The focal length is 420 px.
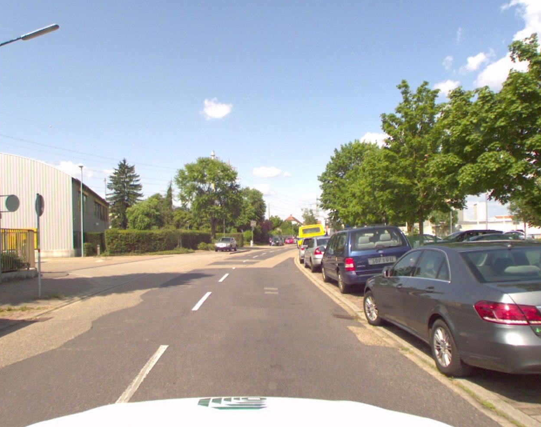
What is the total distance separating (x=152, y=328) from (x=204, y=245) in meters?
42.1

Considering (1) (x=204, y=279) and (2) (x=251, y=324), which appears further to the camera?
(1) (x=204, y=279)

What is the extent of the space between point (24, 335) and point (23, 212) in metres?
34.1

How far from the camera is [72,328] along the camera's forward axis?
6.84 metres

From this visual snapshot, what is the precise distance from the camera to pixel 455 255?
5082mm

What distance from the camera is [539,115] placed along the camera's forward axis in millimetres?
11822

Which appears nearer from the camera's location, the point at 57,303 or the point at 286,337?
the point at 286,337

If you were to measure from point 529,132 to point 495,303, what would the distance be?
9807mm

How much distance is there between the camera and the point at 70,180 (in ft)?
121

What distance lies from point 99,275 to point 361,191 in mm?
22444

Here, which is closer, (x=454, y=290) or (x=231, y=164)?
(x=454, y=290)

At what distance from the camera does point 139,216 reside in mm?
73742

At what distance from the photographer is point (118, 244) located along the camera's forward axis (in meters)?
37.5

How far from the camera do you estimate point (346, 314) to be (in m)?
8.84

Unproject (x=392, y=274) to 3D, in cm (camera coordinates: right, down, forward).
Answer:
(189, 96, 685)

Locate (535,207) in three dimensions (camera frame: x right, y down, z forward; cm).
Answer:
(924, -16, 1605)

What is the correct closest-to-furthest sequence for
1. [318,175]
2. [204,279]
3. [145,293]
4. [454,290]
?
[454,290]
[145,293]
[204,279]
[318,175]

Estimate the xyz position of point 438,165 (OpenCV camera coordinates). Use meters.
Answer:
(5.24, -1.45, 14.12)

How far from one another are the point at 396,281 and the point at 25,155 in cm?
3770

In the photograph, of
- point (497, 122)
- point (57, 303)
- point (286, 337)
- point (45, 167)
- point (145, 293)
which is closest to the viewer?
point (286, 337)

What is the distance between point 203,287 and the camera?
39.4ft

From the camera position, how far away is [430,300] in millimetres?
5320

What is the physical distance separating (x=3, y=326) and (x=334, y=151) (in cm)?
4819
